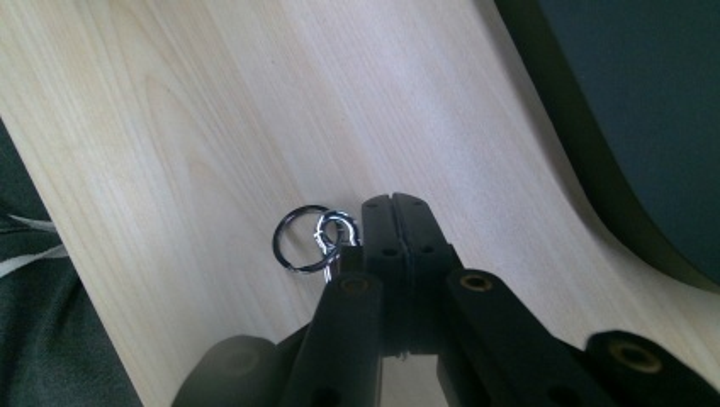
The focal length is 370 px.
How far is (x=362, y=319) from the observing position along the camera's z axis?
0.212 ft

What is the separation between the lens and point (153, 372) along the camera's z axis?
165 millimetres

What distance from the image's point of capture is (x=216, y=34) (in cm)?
16.2

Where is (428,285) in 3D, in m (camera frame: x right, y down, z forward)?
(0.016, 0.019, 0.084)

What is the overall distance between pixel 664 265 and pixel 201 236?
0.188 meters

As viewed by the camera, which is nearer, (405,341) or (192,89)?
(405,341)

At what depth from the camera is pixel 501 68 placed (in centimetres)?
15.5

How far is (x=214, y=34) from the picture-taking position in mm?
162

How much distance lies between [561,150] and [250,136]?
13.2 cm

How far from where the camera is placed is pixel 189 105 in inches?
6.41

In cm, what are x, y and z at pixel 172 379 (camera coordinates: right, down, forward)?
(-8.4, 7.9, 16.4)

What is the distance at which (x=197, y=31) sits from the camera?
0.534 ft

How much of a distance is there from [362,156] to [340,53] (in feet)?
0.150

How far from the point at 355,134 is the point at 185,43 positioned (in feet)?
0.284

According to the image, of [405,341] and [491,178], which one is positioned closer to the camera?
[405,341]

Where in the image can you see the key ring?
(301,239)

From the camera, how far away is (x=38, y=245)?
0.180 metres
